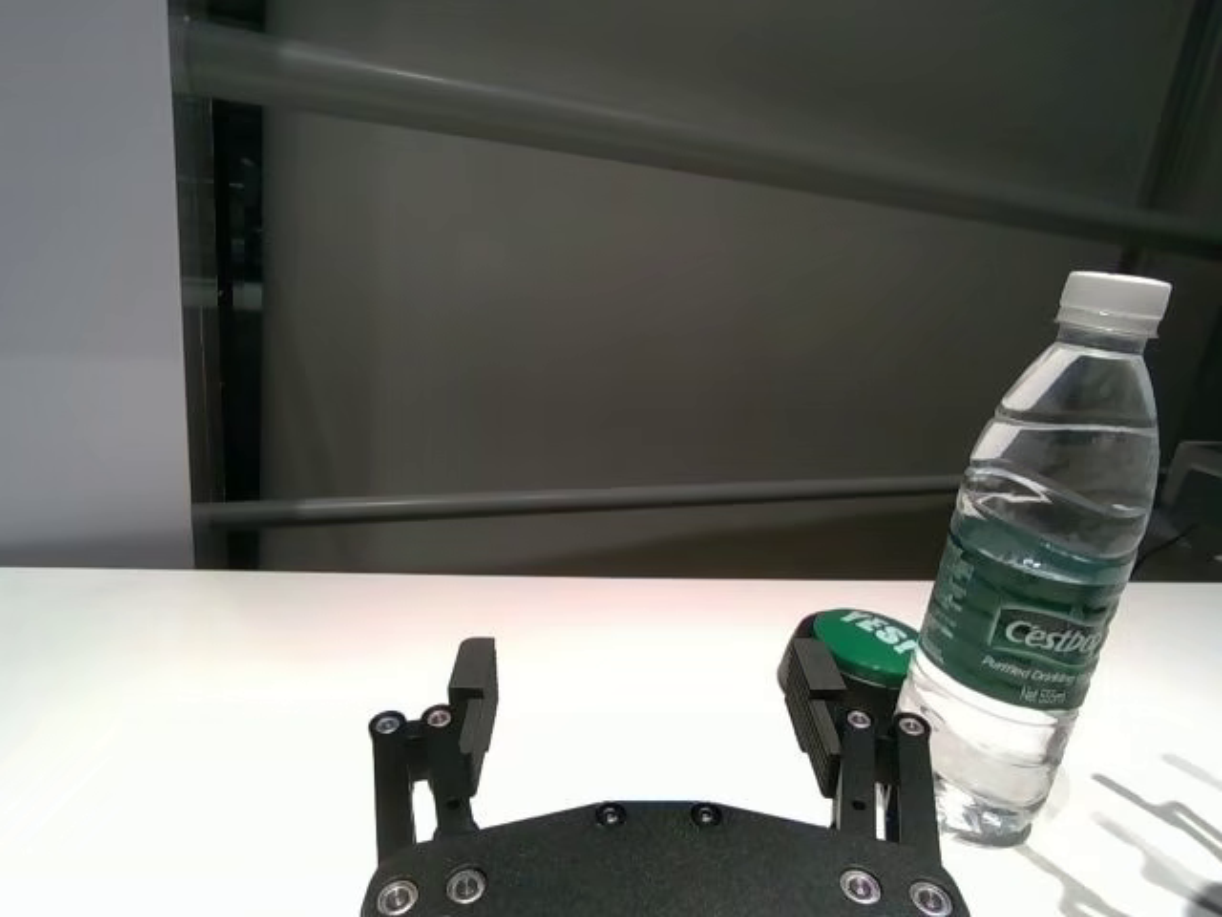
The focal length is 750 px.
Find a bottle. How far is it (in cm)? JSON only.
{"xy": [1054, 501], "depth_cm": 25.4}
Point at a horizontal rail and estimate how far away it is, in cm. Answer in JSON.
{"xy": [235, 65], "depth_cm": 47.5}
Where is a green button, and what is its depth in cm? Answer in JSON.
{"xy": [871, 648], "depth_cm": 35.7}
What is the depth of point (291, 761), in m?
0.29
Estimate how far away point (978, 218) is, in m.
0.77
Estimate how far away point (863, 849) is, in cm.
10.3
